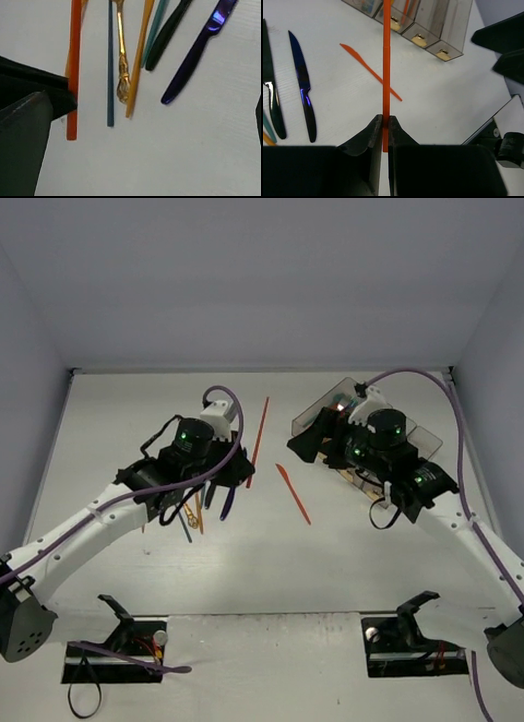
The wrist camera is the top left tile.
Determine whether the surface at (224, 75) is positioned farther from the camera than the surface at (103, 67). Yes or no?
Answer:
No.
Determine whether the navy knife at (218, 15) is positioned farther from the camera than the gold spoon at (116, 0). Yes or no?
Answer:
No.
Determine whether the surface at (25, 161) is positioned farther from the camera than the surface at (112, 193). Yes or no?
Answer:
No.
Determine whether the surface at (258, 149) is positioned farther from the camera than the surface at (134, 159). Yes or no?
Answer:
No.
